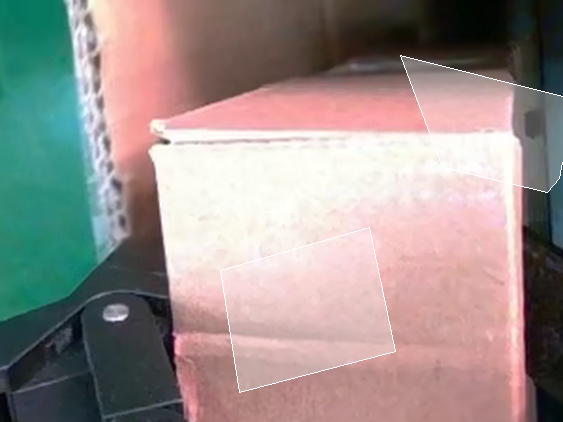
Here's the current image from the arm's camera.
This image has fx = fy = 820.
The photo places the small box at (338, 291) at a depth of 12.5 cm.
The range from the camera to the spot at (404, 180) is 11.8 cm.
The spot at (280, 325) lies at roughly 12.8 cm from the camera.
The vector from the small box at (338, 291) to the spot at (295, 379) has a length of 1.7 cm.
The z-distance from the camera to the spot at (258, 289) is 12.7 cm.
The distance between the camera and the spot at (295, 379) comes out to 13.0 cm.
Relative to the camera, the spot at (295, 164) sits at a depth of 12.1 cm.
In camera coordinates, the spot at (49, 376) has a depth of 11.8 cm.
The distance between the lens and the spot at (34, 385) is 11.6 cm.
